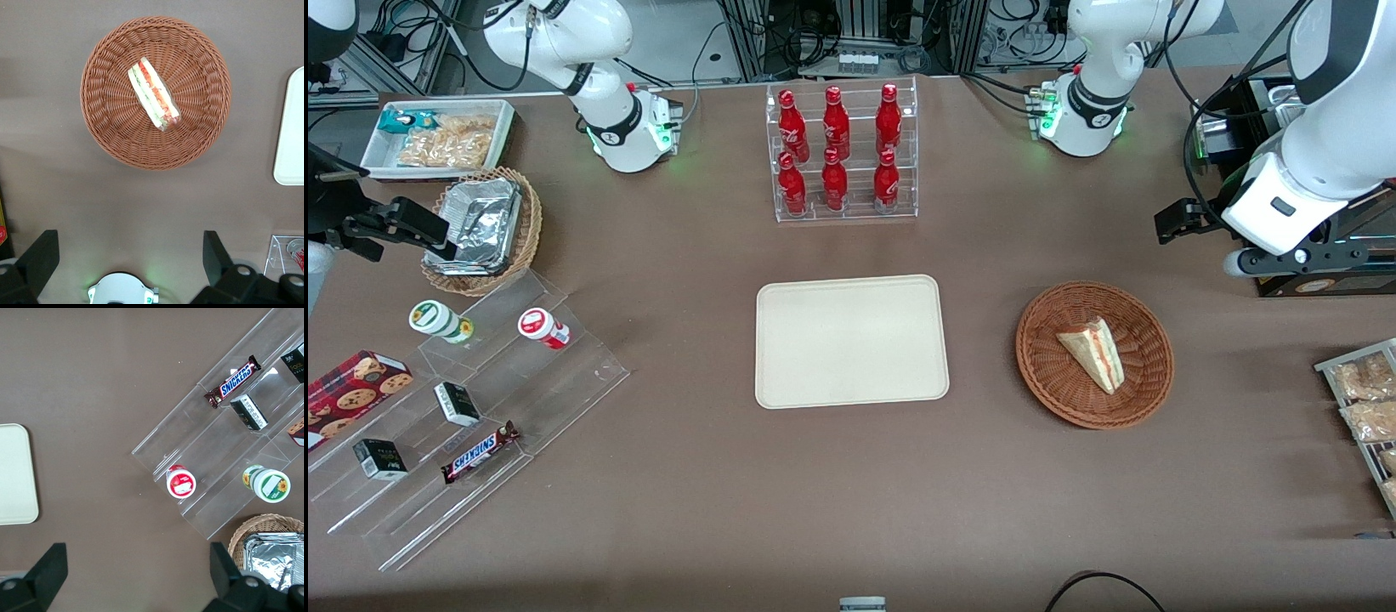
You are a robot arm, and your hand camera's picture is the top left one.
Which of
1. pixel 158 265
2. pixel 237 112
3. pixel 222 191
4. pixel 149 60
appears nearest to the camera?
pixel 149 60

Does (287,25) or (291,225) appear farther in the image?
(291,225)

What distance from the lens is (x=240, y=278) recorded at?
98mm

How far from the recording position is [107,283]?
65.4 cm

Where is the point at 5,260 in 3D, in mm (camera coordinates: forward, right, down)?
(641, -389, 286)

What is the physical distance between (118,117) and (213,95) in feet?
0.674

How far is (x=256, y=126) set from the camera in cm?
54.5

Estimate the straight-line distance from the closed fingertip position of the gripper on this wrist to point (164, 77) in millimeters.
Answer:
397

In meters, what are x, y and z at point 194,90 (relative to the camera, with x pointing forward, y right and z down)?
(0.511, 0.087, -0.127)

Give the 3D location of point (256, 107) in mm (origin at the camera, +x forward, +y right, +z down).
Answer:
(531, 227, -97)

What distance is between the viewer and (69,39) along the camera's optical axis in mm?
503

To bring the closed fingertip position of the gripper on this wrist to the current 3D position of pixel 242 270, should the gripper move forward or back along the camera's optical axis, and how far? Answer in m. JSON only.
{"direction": "back", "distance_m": 0.060}

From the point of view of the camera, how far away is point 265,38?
1.603 feet

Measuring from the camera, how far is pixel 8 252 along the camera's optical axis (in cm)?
65.7

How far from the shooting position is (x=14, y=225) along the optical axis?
654 millimetres

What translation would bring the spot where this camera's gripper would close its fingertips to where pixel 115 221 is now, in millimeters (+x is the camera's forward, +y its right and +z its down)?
(475, -84, 126)

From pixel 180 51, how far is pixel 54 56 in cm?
26.2

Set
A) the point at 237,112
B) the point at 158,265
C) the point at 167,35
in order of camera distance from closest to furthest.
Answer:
the point at 167,35 → the point at 237,112 → the point at 158,265

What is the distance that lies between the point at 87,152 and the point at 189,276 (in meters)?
0.447

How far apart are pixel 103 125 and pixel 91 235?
1.029 feet

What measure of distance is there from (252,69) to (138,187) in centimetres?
36.6

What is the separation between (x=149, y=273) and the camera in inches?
27.09

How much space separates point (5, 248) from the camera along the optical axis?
64.2 cm

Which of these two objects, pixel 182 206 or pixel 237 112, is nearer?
pixel 237 112

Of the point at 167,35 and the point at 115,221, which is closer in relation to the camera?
the point at 167,35

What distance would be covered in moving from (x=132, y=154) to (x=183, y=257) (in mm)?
337

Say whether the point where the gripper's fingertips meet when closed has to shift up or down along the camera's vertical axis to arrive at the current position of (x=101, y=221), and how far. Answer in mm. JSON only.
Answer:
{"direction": "down", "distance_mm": 127}
